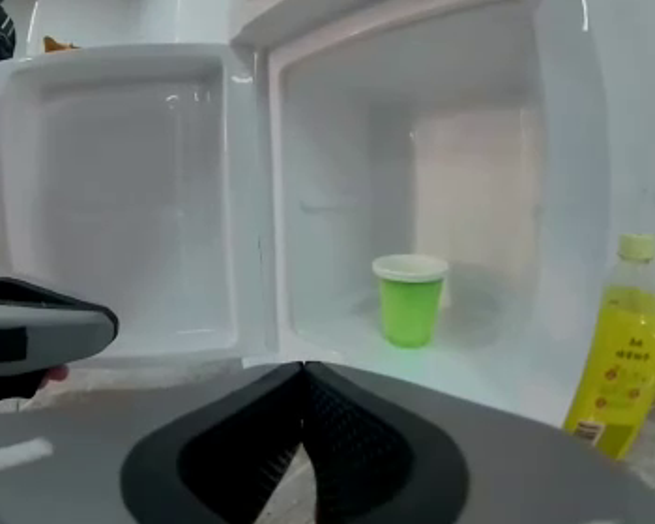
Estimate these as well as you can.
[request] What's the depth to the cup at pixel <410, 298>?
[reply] 25.5 cm
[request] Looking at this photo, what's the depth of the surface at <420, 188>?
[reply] 34.8 cm
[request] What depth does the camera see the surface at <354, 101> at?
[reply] 32.9 cm
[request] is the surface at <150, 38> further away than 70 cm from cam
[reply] yes
